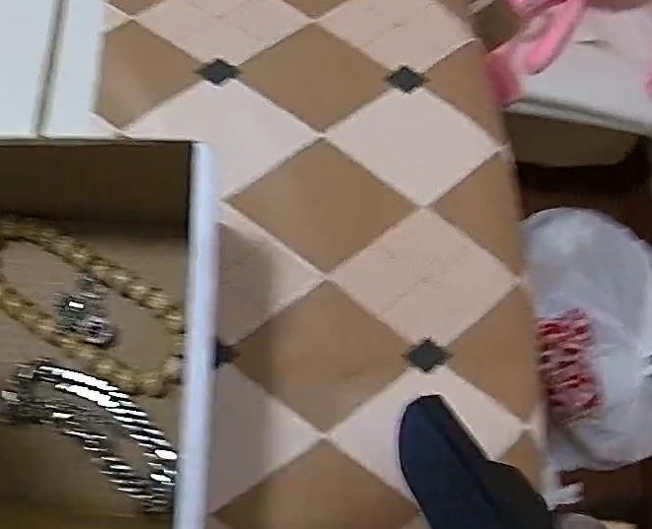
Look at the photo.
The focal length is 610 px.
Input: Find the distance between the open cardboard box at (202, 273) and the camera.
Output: 6.2 inches.
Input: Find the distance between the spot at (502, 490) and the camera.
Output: 3.5 inches.
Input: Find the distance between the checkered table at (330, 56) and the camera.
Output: 10.4 inches.
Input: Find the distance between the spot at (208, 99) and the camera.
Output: 9.8 inches.
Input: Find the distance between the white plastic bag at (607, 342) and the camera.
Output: 21.4 inches.
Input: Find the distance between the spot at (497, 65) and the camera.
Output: 19.7 inches.
